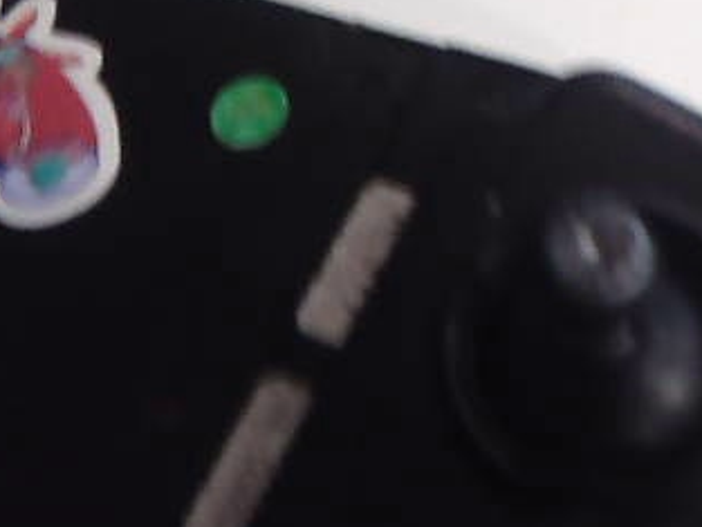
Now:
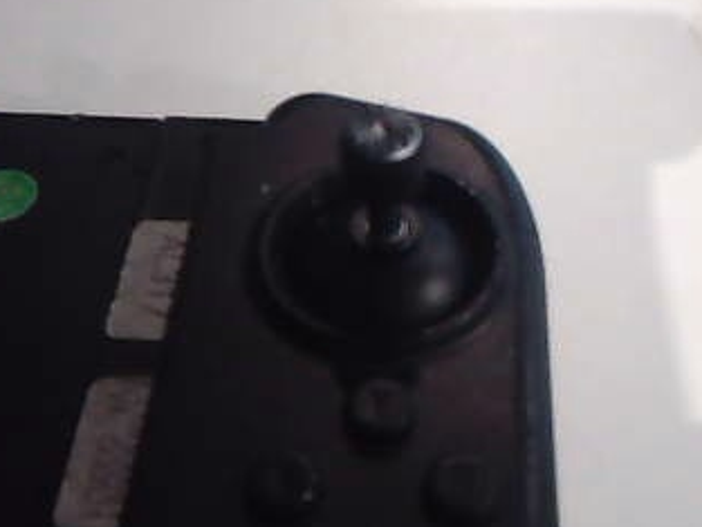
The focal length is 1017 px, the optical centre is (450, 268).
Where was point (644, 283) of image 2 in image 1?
out of view
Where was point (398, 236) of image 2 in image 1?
moved
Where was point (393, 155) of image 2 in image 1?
moved
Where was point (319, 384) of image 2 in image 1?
moved
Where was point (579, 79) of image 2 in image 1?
out of view
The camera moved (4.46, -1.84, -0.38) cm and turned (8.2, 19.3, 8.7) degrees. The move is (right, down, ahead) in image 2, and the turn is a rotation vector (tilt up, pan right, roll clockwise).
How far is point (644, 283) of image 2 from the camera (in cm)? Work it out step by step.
Match in image 1: out of view, so can't triangulate
Depth by eye ≈ 16.9 cm
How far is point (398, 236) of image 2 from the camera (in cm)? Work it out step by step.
Match in image 1: it moved, so can't triangulate
Depth by eye ≈ 11.8 cm
